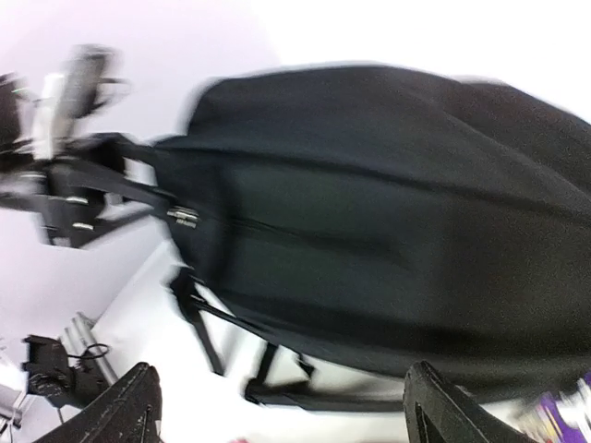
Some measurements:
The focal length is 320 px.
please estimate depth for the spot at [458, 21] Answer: 0.413 m
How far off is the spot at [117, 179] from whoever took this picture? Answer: 0.200 m
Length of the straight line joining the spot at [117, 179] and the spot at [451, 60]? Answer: 0.571 m
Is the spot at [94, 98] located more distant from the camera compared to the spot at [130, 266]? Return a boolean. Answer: false
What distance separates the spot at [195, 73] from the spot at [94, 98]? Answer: 0.455 m
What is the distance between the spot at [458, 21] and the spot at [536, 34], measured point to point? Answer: 0.136 m
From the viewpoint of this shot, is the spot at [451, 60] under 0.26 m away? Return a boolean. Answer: false
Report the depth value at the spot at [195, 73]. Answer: 0.592 m
